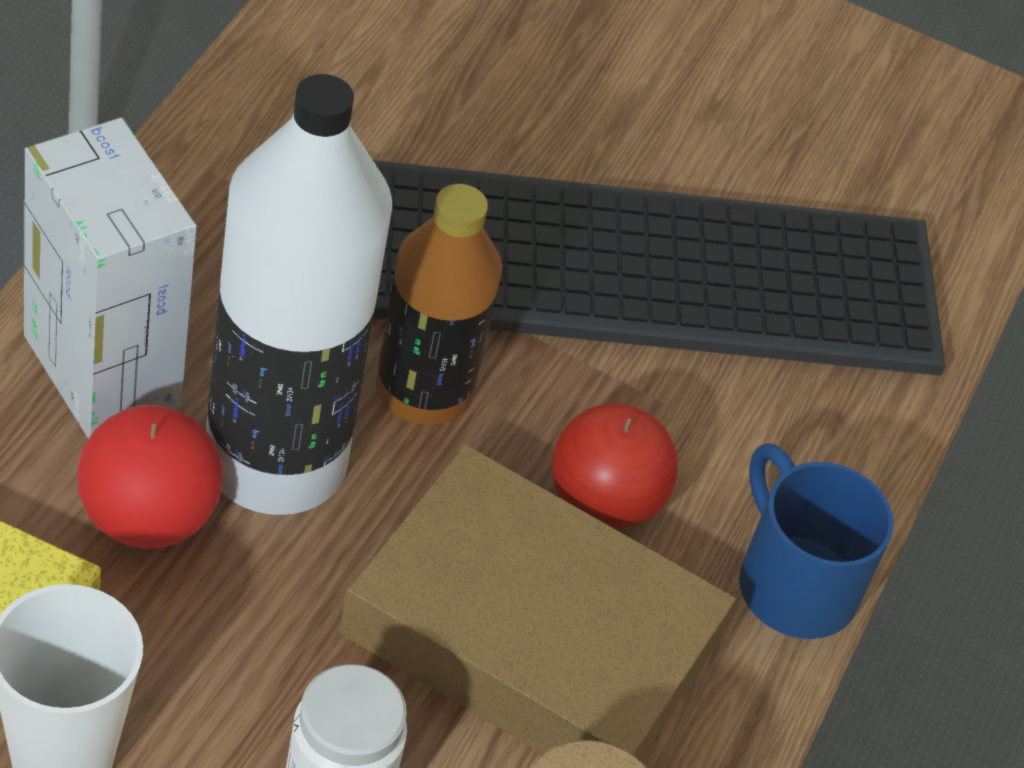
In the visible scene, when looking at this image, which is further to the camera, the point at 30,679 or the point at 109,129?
the point at 109,129

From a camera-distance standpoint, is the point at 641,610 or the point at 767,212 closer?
the point at 641,610

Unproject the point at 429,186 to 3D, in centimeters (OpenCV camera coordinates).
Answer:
(-5.5, -13.1, 167.7)

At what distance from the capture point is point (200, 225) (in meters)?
1.648

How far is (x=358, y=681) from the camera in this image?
1330mm

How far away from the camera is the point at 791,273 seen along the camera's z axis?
1.679 metres

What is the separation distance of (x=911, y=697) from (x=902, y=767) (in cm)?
7.8

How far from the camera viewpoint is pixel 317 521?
1.514 m

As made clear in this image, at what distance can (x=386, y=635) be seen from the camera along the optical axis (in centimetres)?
144.1

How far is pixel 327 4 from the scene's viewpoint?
179.7 centimetres

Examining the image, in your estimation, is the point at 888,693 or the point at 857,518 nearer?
the point at 857,518

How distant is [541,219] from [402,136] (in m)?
0.124

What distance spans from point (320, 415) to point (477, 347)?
0.428ft

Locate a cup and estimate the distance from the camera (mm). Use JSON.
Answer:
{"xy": [66, 670], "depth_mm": 1372}

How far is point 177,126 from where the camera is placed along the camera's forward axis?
170.0cm

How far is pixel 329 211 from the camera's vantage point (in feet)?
4.349

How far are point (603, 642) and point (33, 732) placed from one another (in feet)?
1.080

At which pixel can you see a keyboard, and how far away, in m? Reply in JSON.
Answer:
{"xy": [691, 270], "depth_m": 1.666}

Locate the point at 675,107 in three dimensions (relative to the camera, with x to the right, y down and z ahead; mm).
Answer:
(116, -196, 1786)
